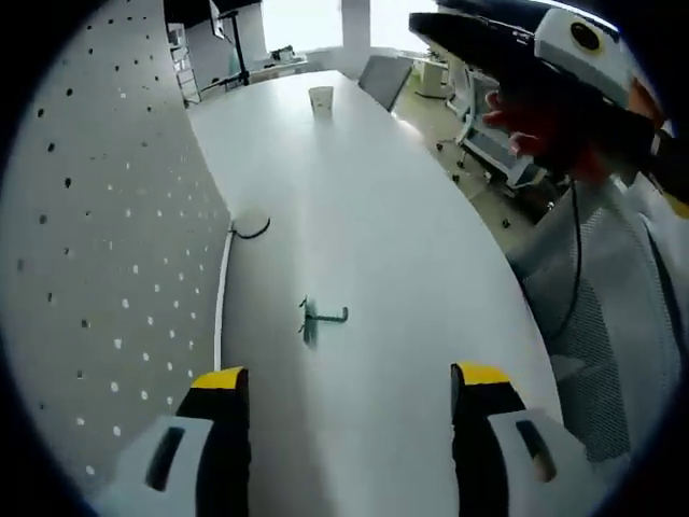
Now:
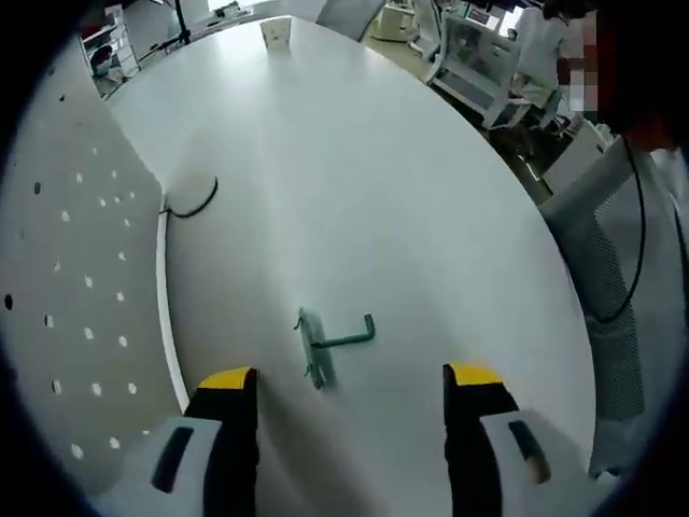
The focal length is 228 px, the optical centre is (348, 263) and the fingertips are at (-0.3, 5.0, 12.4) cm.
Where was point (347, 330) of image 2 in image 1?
[331, 312]
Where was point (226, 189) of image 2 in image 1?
[276, 224]
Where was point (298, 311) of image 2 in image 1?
[304, 296]
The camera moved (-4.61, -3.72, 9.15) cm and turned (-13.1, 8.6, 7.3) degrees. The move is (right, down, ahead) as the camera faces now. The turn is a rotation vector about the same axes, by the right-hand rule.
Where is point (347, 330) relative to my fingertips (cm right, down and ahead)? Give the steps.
In image 1: (331, 312)
Lens distortion: small
Without the rotation = (331, 312) rotated by (13.1, -8.6, -7.3) degrees = (300, 264)
Parallax in y = 264 - 330 = -66 px
Pixels from centre = 264 - 263 = 1 px
Depth = (focal length · move down - pixels from centre · move ahead) / parallax = (228 · (-3.72) - 1 · 9.15) / (-66) = (-848.16 - 9.15) / (-66) = -857.31 / (-66) = 13.0 cm
Right of the camera = (x - centre x) · depth / focal length = (347 - 348) · 13.0 / 228 = -0.1 cm
Down from the camera = (y - centre y) · depth / focal length = (330 - 263) · 13.0 / 228 = 3.8 cm
From the fingertips = (right, down, depth) - fingertips = (-0.1, 3.8, 13.0) - (-0.3, 5.0, 12.4) = (0.2, -1.2, 0.6) cm
If I closed now, would that point be between the fingertips? maybe
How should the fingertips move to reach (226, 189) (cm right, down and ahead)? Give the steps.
In image 1: (276, 224)
Lens distortion: too large to triangulate
Estimated depth ≈ 16.4 cm
Right of the camera ≈ -10.1 cm
Down from the camera ≈ -6.2 cm
From the fingertips = (right, down, depth) - fingertips = (-10.1, -6.2, 16.4) - (-0.3, 5.0, 12.4) = (-9.8, -11.2, 4.0) cm
If I closed now, would that point be between the fingertips? no
